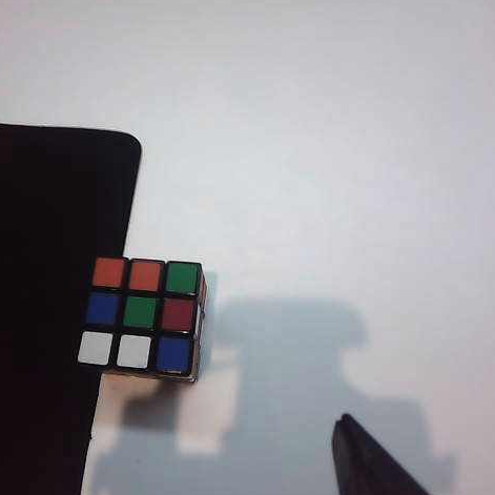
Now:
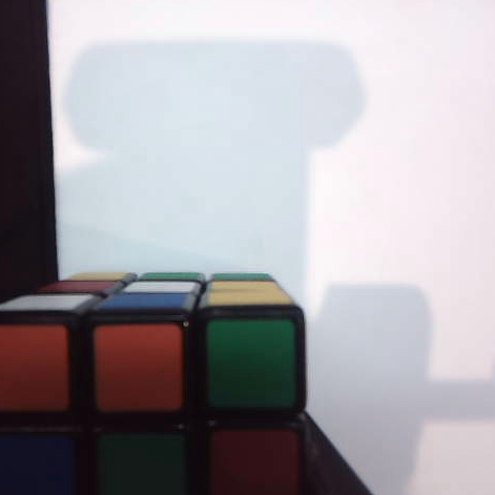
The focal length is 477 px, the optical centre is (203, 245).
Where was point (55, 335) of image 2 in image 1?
[120, 262]
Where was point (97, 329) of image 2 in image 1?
[134, 262]
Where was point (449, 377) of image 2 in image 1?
[293, 353]
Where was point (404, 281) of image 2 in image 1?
[272, 303]
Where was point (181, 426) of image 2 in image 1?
[155, 296]
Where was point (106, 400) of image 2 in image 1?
[132, 285]
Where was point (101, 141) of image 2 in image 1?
[144, 229]
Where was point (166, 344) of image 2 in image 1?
[155, 268]
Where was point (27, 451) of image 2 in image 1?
[103, 299]
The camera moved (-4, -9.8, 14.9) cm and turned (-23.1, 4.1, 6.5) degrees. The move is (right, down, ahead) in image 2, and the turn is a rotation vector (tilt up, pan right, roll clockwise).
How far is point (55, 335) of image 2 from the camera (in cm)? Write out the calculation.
Match in image 1: (120, 262)
Lens distortion: small
Without the rotation = (120, 262) rotated by (23.1, -4.1, -6.5) degrees = (68, 73)
Parallax in y = 73 - 335 = -262 px
Pixels from centre = 73 - 245 = -172 px
Depth = (focal length × move down - pixels from centre × move ahead) / parallax = (477 × (-9.8) - (-172) × 14.9) / (-262) = (-4674.6 - (-2562.8)) / (-262) = -2111.8 / (-262) = 8.1 cm
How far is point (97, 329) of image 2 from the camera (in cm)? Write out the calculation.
Match in image 1: (134, 262)
Lens distortion: small
Without the rotation = (134, 262) rotated by (23.1, -4.1, -6.5) degrees = (83, 71)
Parallax in y = 71 - 329 = -258 px
Pixels from centre = 71 - 245 = -174 px
Depth = (focal length × move down - pixels from centre × move ahead) / parallax = (477 × (-9.8) - (-174) × 14.9) / (-258) = (-4674.6 - (-2592.6)) / (-258) = -2082 / (-258) = 8.1 cm
